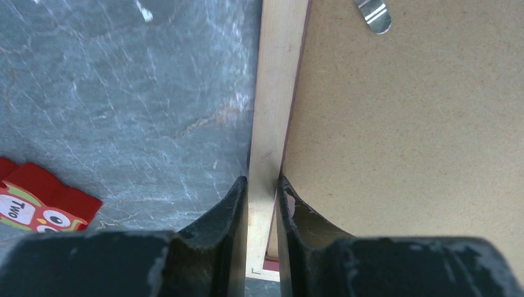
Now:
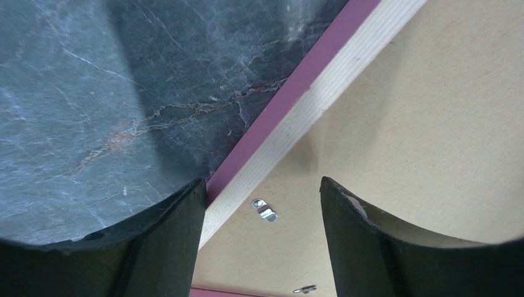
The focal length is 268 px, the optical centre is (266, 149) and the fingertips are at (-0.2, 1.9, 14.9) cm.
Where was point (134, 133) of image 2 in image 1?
[241, 109]
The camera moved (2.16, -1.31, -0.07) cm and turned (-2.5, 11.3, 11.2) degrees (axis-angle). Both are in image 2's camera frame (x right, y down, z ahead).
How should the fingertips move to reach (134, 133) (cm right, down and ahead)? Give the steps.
Same point in image 1: (241, 109)
Lens distortion: small
With the camera's turn undone = (241, 109) rotated by (2.5, -11.3, -11.2) degrees = (177, 106)
Shift in x = 177 - 134 = 43 px
Pixels from centre = 177 - 266 = -89 px
Depth = (focal length × move right - pixels from centre × move ahead) / shift = (268 × 2.16 - (-89) × (-0.07)) / 43 = (578.88 - 6.23) / 43 = 572.65 / 43 = 13.3 cm
Right of the camera = (x - centre x) × depth / focal length = (134 - 266) × 13.3 / 268 = -6.6 cm
Down from the camera = (y - centre y) × depth / focal length = (133 - 149) × 13.3 / 268 = -0.8 cm
Offset = (right, down, depth) - fingertips = (-6.6, -0.8, 13.3) - (-0.2, 1.9, 14.9) = (-6.4, -2.7, -1.6) cm
Would closing now pinch that exact spot? no
